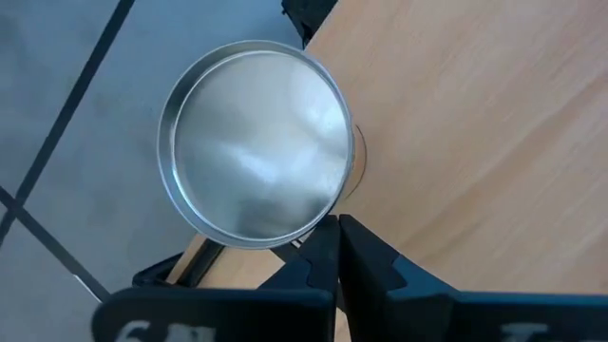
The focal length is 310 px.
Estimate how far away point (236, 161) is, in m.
0.12
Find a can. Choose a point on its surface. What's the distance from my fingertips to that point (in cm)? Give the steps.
Where the fingertips would meet: at (335, 227), depth ≈ 11.0 cm
Can: at (256, 143), depth ≈ 11.7 cm
Forward = object depth − fingertip depth = 11.7 − 11.0 = 0.7 cm
Right of the fingertips ≈ -2.9 cm
Down from the fingertips ≈ -3.0 cm
Straight-line distance = √(forward² + right² + down²) = √(0.7² + (-2.9)² + (-3.0)²) = 4.2 cm
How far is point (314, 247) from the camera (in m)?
0.08
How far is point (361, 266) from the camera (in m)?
0.07
